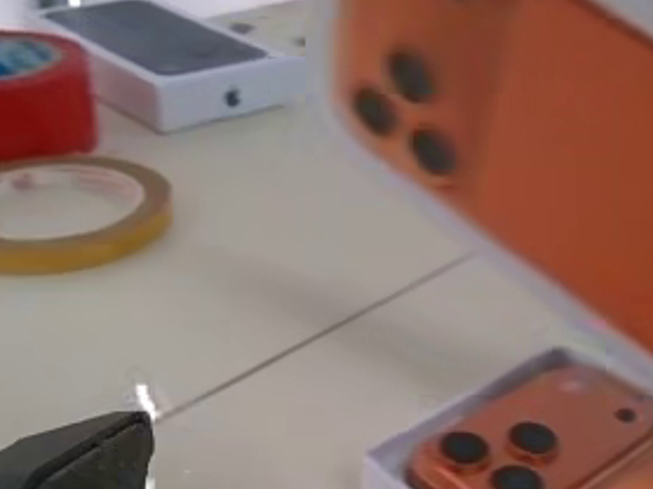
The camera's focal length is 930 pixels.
### How far away does the point at column 534, row 29 sit from the point where this was shot?
(1) 186 millimeters
(2) 331 millimeters
1

### The point at column 238, row 273 — depth?
(1) 632 millimeters
(2) 237 millimeters
(3) 1033 millimeters
(4) 387 millimeters
4

### For this image, determine the depth of the point at column 384, row 109.
(1) 140 millimeters
(2) 246 millimeters
(3) 80 millimeters
2

